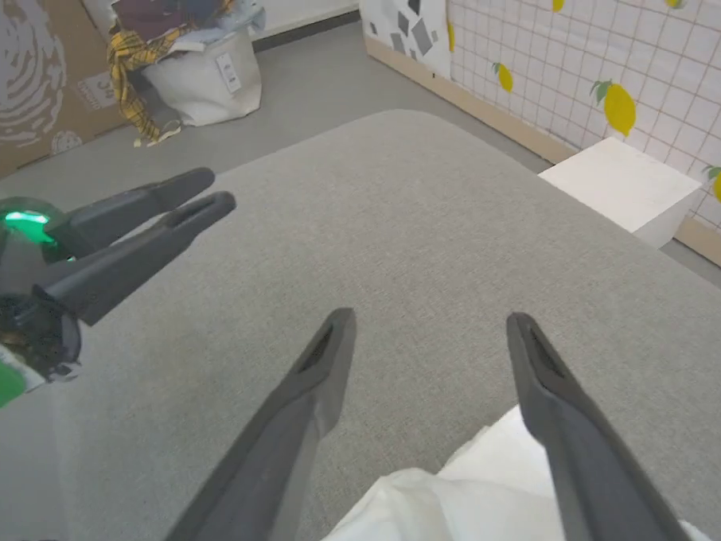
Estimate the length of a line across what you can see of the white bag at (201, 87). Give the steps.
True size ≈ 34.8 cm
Edge pixels: (164, 102), (257, 67)
Size in the image = sqrt((257 - 164)^2 + (102 - 67)^2) = 99 px
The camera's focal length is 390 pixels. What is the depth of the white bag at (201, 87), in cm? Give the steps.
Depth = focal length * true size / size in the image = 390 * 34.8 / 99 = 137.1 cm
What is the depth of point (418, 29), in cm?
124.8
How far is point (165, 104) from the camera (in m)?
1.459
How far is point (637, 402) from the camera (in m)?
0.254
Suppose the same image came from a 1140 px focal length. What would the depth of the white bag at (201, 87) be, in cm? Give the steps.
Depth = focal length * true size / size in the image = 1140 * 34.8 / 99 = 400.7 cm
